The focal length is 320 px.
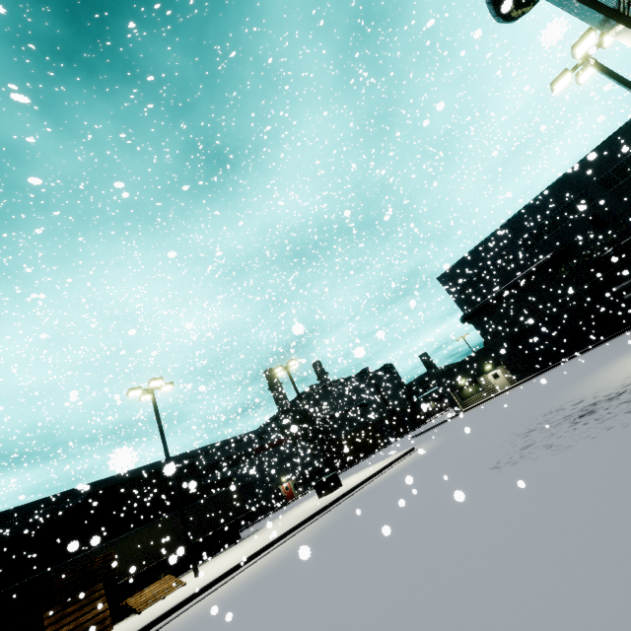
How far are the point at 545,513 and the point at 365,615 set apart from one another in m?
2.71

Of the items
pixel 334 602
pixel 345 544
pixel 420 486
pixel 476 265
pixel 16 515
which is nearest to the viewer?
pixel 334 602

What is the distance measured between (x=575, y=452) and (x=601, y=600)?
4.27 meters

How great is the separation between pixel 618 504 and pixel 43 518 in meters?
33.8

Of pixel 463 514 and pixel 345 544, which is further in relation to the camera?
pixel 345 544

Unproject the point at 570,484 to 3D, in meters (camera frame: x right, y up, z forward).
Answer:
(3.71, -2.46, 4.60)

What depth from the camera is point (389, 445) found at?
2382 inches

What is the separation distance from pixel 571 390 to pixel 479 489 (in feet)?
30.0

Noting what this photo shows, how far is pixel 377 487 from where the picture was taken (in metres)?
14.7

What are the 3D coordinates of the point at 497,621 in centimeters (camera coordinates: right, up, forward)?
(160, -269, 277)

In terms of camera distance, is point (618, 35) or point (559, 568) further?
point (618, 35)

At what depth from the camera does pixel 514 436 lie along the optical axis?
9953 millimetres

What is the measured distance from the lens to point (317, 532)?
11383mm

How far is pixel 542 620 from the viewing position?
8.29 feet

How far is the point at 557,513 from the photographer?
4031 millimetres

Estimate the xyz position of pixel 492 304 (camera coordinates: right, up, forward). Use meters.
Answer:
(19.88, 1.27, 35.44)

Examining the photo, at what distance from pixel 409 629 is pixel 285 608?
3.59m

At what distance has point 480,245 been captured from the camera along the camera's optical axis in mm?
37000

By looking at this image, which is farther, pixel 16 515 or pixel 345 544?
pixel 16 515

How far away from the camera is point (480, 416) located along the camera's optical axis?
72.3ft

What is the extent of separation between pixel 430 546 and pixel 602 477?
2674 millimetres

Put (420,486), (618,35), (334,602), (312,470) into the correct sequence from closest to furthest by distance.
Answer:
(334,602) < (420,486) < (618,35) < (312,470)

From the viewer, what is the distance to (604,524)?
3299 millimetres
